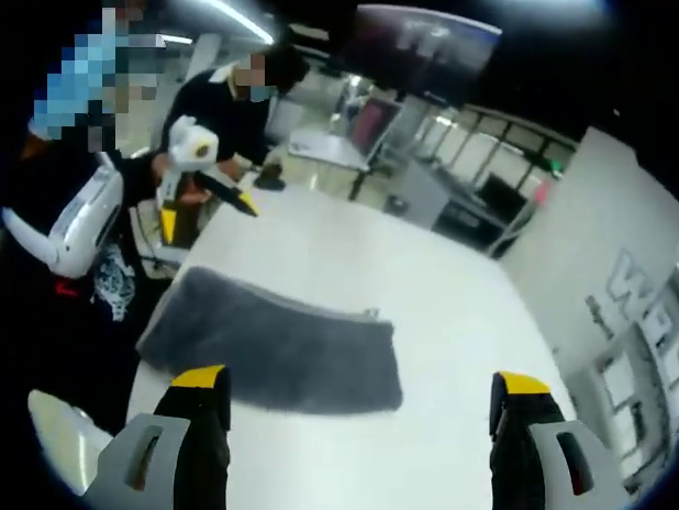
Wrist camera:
Out of the smooth white table seen at (449, 312) and the surface at (525, 257), which one is the farther away? Answer: surface at (525, 257)
Out of the person seen at (224, 109) and the towel seen at (275, 343), which one is the farther away? Answer: person
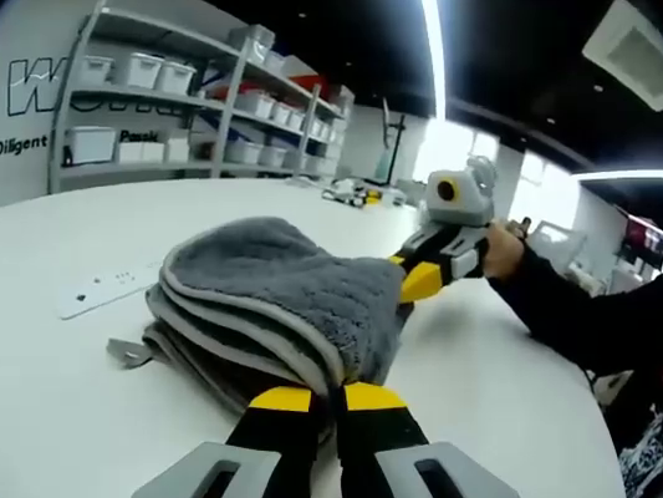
Out of the surface at (204, 150) and the white strip seen at (107, 286), which one is the farther away? Answer: surface at (204, 150)
Out of the surface at (280, 162) and the surface at (419, 138), which one is the farther away? Answer: surface at (419, 138)
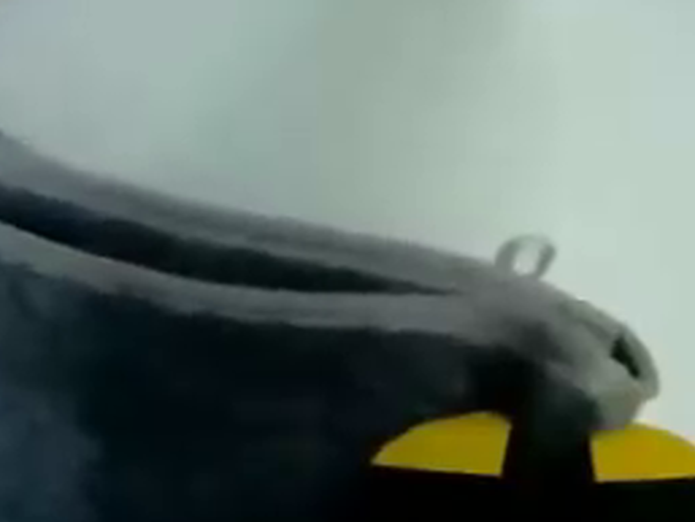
Out of the surface at (104, 444) and the table seen at (523, 101), which one is the farther away? Answer: table seen at (523, 101)
Out of the surface at (680, 131) and the towel seen at (90, 369), which one is the farther away? Answer: surface at (680, 131)
